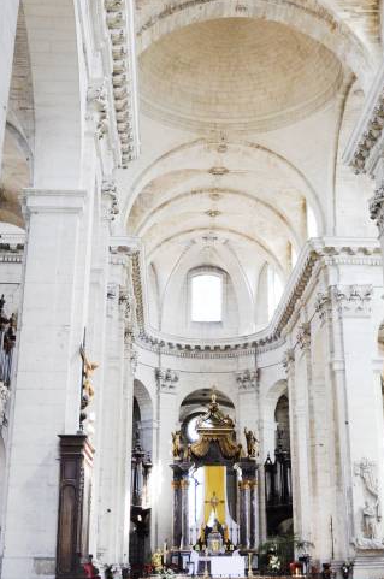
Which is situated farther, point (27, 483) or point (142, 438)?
point (142, 438)

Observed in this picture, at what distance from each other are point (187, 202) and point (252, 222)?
4.09 meters

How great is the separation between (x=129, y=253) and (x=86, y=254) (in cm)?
1129

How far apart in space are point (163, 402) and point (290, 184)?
48.9ft

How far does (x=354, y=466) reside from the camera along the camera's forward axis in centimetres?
2553

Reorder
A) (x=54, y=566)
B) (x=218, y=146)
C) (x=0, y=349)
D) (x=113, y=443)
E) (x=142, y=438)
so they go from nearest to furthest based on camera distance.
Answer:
1. (x=54, y=566)
2. (x=0, y=349)
3. (x=113, y=443)
4. (x=218, y=146)
5. (x=142, y=438)

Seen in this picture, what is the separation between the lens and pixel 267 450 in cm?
4142

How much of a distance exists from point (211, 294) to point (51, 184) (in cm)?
3132

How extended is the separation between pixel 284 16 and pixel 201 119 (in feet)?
22.9

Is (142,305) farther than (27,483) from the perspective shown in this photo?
Yes

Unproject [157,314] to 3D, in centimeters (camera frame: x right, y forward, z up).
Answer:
(-176, 4296, -125)

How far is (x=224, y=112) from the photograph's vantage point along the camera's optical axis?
2995 centimetres

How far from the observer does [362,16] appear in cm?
2161

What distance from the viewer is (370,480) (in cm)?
2549

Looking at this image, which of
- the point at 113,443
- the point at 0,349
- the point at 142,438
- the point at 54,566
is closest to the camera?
the point at 54,566

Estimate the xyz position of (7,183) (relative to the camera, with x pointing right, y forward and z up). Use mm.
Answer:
(-4807, 21973, 2777)

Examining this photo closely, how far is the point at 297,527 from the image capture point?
3497cm

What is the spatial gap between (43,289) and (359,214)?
17.0 metres

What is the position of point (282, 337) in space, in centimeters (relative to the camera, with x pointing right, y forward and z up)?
(425, 3972, -224)

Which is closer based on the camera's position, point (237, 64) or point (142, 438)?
point (237, 64)

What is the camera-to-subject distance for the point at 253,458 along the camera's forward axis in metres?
39.7

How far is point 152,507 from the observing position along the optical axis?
40.1m

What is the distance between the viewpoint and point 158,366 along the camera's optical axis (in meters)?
41.7
